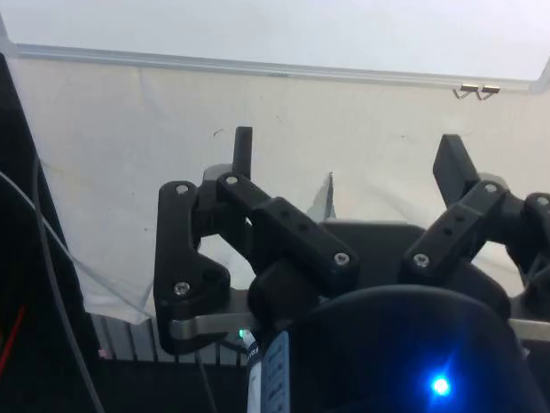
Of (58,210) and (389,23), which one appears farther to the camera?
(58,210)

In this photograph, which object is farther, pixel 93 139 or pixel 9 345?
pixel 9 345

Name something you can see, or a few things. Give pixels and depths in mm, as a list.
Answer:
- whiteboard [261,27]: 552 mm

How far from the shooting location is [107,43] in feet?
1.883

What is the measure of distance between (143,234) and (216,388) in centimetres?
40.8

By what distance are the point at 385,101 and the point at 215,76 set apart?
0.193 m

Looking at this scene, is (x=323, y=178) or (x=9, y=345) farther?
(x=9, y=345)

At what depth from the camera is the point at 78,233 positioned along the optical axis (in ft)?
2.642

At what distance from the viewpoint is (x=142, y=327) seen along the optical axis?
0.978 m

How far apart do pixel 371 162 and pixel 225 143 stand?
0.603 ft

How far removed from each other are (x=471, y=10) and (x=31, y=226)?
3.349 ft

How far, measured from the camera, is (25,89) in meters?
0.623

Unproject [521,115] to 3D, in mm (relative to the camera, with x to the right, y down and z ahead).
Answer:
(282, -103, 622)

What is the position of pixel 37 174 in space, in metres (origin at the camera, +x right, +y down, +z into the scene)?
(-0.321, -0.043, 0.740)

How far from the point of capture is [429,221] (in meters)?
0.750

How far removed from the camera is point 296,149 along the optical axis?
26.40 inches

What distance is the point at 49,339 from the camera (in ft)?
3.641

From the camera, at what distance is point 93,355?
3.491ft
